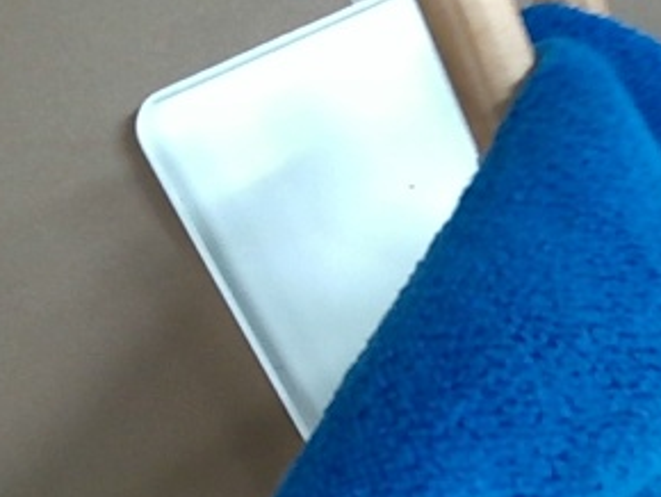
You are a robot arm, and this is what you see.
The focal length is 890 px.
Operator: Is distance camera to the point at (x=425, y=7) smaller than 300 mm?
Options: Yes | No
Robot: Yes
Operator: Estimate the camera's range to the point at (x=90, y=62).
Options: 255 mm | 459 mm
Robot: 255 mm
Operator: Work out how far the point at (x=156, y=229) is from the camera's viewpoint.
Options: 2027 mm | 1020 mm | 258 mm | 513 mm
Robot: 258 mm
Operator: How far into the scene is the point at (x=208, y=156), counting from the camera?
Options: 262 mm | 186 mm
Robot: 262 mm
